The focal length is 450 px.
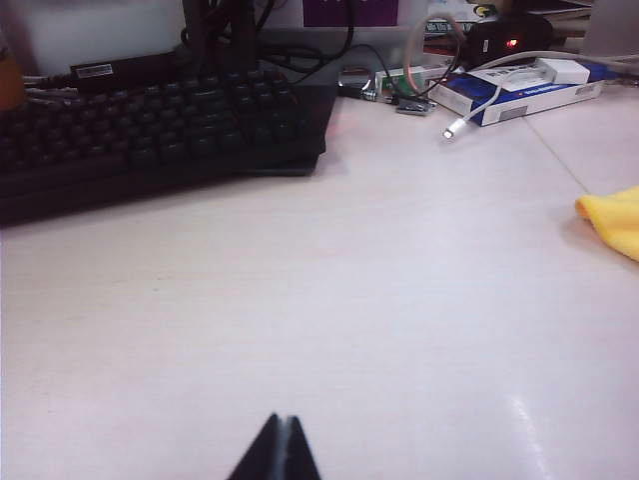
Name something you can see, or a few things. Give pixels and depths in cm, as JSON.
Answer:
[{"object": "black keyboard", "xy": [151, 130], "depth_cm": 39.3}]

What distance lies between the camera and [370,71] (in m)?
0.569

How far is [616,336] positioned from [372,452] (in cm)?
15.9

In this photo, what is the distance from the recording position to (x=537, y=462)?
0.675ft

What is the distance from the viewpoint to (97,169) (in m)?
0.357

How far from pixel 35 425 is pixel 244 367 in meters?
0.105

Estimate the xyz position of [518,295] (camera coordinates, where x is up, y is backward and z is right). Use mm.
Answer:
(-34, -289, 121)

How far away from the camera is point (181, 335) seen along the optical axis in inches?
10.62

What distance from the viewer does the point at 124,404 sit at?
0.768ft

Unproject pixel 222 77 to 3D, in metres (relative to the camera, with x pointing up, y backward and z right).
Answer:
(0.166, -0.463, -0.108)

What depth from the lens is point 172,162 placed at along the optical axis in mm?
371

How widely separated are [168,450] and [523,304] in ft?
0.710

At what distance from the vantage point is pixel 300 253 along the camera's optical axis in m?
0.328

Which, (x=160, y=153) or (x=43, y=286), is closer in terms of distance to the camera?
(x=43, y=286)

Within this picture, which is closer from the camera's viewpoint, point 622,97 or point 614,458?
point 614,458

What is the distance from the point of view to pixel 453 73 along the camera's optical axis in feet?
1.852

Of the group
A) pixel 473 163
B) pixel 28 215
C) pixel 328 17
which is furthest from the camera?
pixel 328 17

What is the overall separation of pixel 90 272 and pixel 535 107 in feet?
1.570
